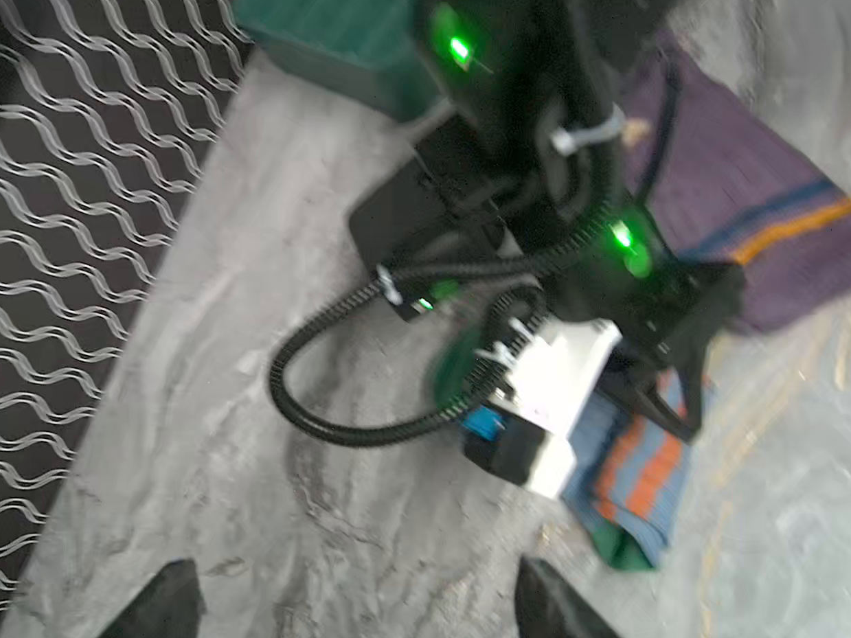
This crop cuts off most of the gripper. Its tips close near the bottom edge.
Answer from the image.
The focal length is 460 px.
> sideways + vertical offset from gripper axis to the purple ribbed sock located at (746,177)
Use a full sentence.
The gripper should go 27.1 centimeters to the right and 3.2 centimeters up.
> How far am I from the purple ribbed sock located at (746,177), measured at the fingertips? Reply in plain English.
Distance from the fingertips to the purple ribbed sock located at (746,177): 37.9 centimeters.
